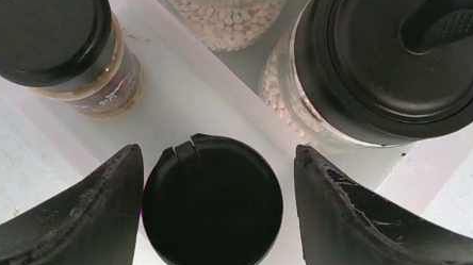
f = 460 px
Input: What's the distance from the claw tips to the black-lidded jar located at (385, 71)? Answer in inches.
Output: 2.3 inches
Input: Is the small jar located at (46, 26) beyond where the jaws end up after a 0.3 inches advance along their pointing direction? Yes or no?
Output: yes
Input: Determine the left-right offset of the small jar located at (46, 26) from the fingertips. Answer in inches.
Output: 2.0 inches left
